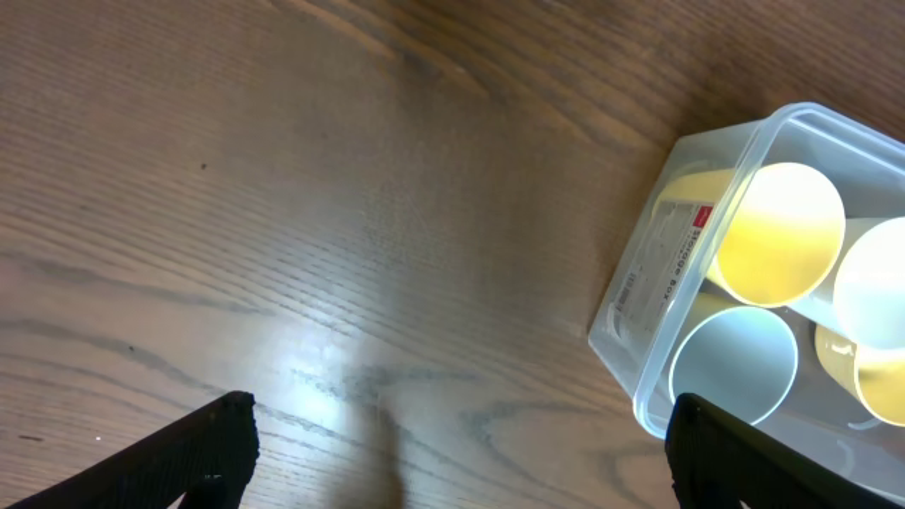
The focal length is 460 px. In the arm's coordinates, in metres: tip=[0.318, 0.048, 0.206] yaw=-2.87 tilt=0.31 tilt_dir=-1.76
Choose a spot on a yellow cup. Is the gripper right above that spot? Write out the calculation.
Yellow cup: pixel (866, 368)
Spot straight below the gripper: (408, 249)
Gap right in the image ≈ 0.307 m
Gap up in the image ≈ -0.078 m
Image right, in the arm's axes = (cos(yaw), sin(yaw)) = (cos(-2.87), sin(-2.87)) = (-0.963, -0.268)
Image up, in the arm's axes = (-sin(yaw), cos(yaw)) = (0.268, -0.963)
Move = gap right × image right + gap up × image up = 0.307 × (-0.963, -0.268) + (-0.078) × (0.268, -0.963) = (-0.317, -0.007) m
Goal = tip + move = (0.318, 0.048) + (-0.317, -0.007) = (0.001, 0.041) m
Distance to move = √((-0.317)² + (-0.007)²) = 0.317 m
Lined up (within 0.02 m)? 0.317 ≥ 0.02, so no
